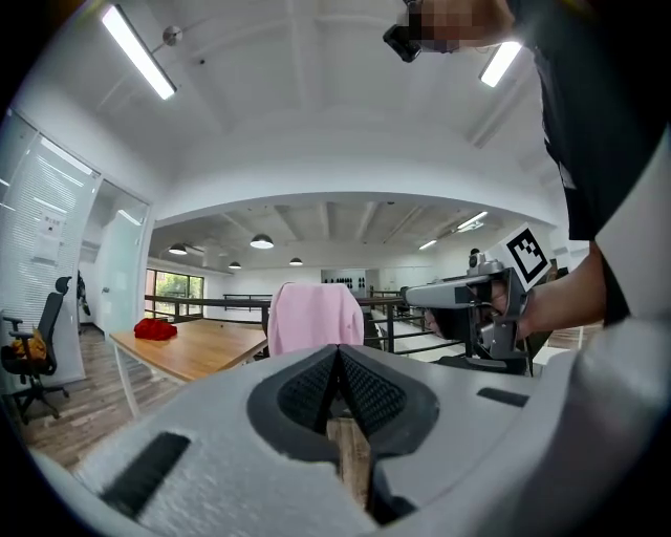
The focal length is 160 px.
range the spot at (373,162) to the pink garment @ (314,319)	7 feet
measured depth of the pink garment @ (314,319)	2 feet
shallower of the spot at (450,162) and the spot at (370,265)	the spot at (450,162)
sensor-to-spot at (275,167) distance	6 feet
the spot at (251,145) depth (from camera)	6 feet
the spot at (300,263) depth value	22 feet
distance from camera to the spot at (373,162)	6 feet
